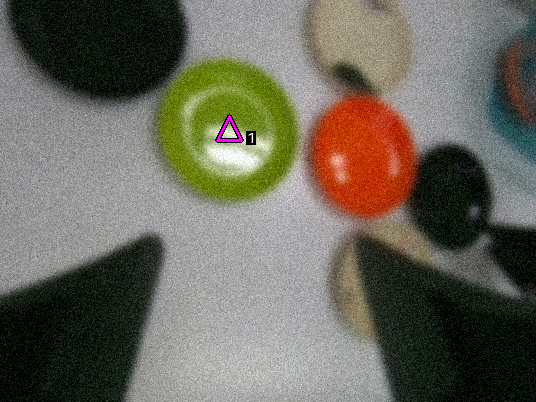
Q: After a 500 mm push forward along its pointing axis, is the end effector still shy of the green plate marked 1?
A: no
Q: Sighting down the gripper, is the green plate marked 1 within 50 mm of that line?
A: no
